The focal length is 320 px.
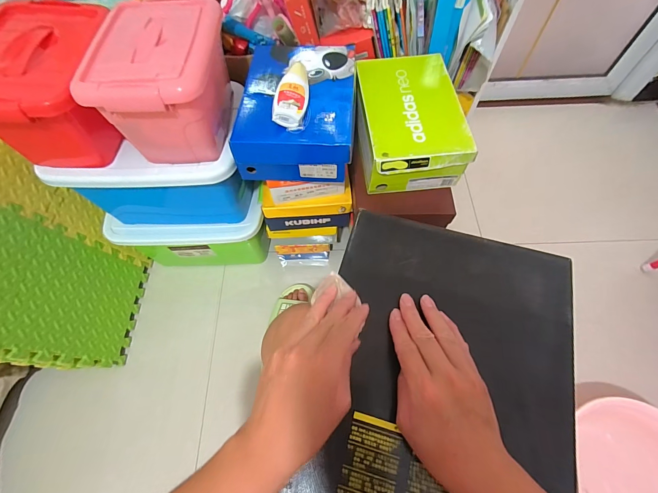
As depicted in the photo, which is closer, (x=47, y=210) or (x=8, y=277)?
(x=8, y=277)

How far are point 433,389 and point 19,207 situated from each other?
0.904m

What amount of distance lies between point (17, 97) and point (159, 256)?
1.969 ft

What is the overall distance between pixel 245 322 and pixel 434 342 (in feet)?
2.520

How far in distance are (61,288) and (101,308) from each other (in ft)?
0.349

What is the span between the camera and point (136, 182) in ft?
1.971

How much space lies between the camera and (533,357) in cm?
30.0

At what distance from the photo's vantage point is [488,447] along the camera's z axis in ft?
0.757

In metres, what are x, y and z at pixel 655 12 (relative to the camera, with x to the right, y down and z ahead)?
(1.102, -0.791, 1.072)

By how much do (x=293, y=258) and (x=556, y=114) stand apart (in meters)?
1.273

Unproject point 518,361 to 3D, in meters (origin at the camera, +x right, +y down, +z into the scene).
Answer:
(0.178, 0.108, 0.298)

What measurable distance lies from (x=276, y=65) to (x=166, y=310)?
0.870 m

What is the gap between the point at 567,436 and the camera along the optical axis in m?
0.271

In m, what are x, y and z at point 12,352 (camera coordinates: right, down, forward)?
(-0.666, 0.223, 0.669)

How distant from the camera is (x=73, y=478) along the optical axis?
0.906 metres

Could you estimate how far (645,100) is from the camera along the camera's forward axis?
1300mm

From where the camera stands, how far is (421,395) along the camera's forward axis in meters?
0.239

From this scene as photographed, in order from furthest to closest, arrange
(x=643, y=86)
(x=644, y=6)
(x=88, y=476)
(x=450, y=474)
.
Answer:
(x=643, y=86) → (x=644, y=6) → (x=88, y=476) → (x=450, y=474)

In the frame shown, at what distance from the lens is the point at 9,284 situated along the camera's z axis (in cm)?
66.3

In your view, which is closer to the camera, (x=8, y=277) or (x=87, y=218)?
(x=8, y=277)

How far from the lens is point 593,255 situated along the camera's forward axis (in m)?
1.061

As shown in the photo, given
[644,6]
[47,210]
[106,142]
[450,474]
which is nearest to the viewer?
[450,474]
